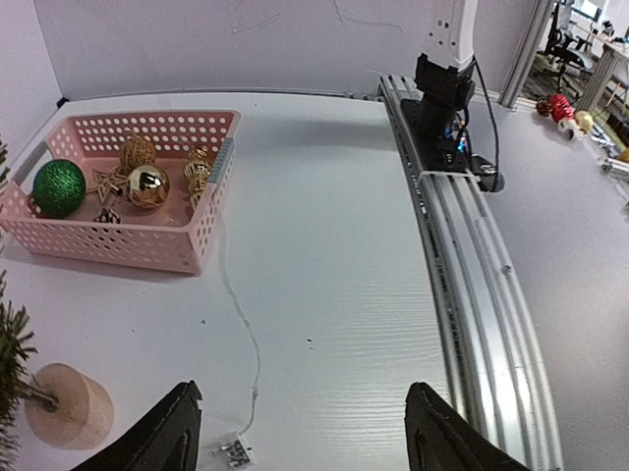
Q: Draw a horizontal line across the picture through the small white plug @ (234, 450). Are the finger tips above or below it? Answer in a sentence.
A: The finger tips appear above the small white plug @ (234, 450) in the picture.
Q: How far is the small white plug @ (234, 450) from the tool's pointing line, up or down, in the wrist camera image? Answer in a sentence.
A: In the gripper's frame, the small white plug @ (234, 450) sits relative to its pointing line, up or down, at 0.186 meters down.
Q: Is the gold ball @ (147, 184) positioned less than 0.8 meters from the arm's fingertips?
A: Yes
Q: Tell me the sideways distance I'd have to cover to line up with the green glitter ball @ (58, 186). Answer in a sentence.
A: To be in line with the green glitter ball @ (58, 186), the fingertips should slide 0.313 meters left.
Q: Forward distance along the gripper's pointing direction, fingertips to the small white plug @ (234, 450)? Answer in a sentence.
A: Projected onto the approach axis, the distance from the fingertips to the small white plug @ (234, 450) comes to 0.074 meters.
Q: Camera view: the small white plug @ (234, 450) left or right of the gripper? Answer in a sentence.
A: Relative to the gripper, the small white plug @ (234, 450) is on the left.
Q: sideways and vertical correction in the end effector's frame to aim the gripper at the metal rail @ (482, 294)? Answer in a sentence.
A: To center the metal rail @ (482, 294) on the tool axis, the gripper moves 0.198 meters right and 0.122 meters down.
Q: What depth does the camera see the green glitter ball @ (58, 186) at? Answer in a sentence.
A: Measured from the camera, the green glitter ball @ (58, 186) is 0.342 meters away.
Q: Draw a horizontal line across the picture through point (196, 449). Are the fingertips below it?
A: No.
